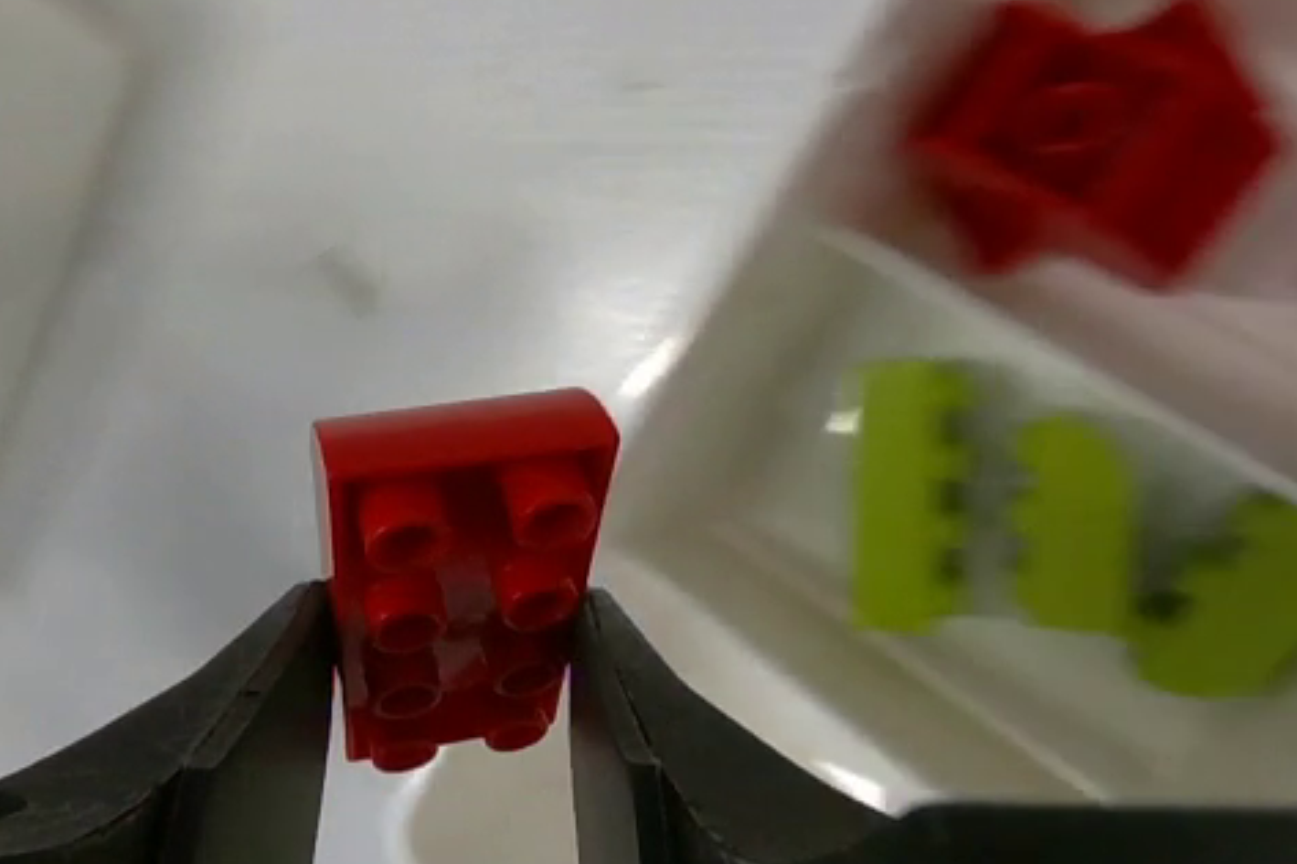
> Estimate the red lego located at (x=459, y=508)'s real width, not how big it looks in the image.
That'd be about 3.1 centimeters.
> How far from the camera would you say the red lego located at (x=459, y=508) is?
The red lego located at (x=459, y=508) sits about 12.2 centimeters away.
